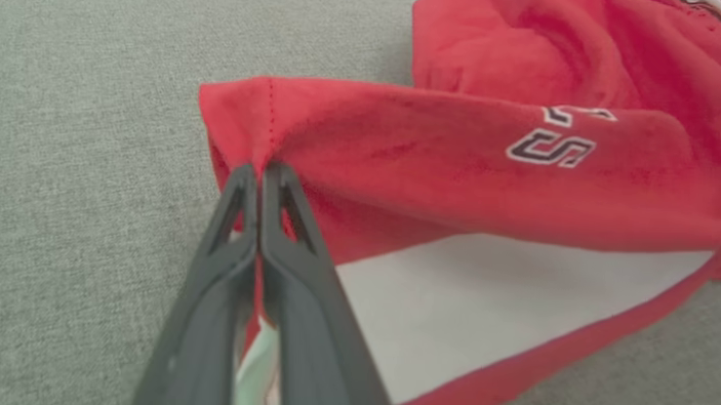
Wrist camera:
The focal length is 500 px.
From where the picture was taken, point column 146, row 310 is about 14.3 centimeters away.
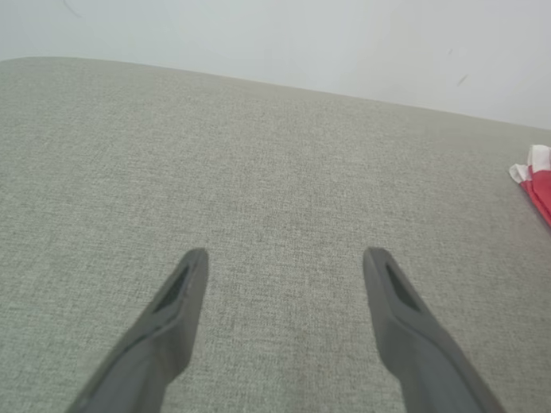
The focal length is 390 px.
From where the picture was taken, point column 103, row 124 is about 29.4 centimeters away.
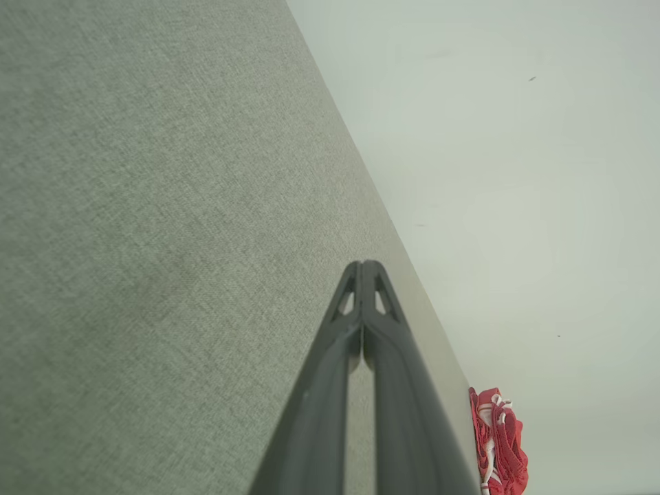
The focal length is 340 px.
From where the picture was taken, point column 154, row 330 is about 15.2 centimeters away.
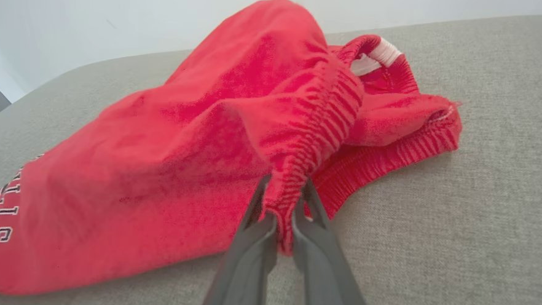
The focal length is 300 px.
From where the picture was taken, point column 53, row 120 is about 36.8 centimeters away.
